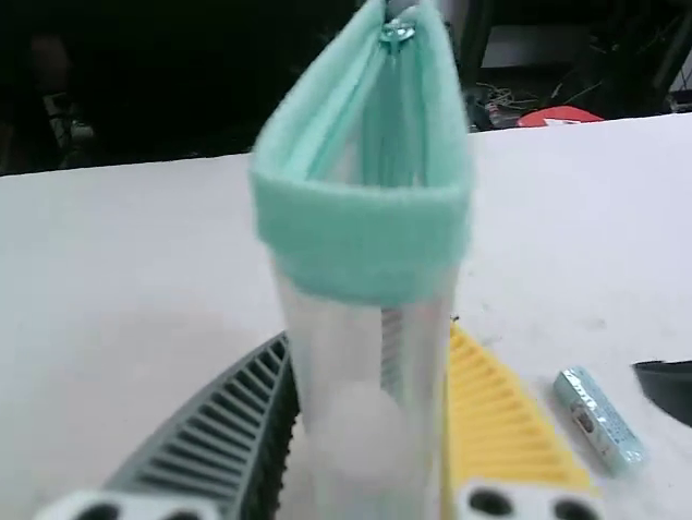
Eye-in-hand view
* **point (281, 89) depth estimate:** 59.8 cm
* **straight-line distance point (597, 168) to point (660, 449):** 28.8 cm
* **larger camera distance point (35, 249) or point (660, 449):** Point (35, 249)
* **range to point (225, 50):** 53.6 cm
* **point (226, 92) camera distance:** 57.9 cm
* **estimated depth of point (519, 268):** 35.8 cm
* **point (597, 168) depth value:** 46.5 cm
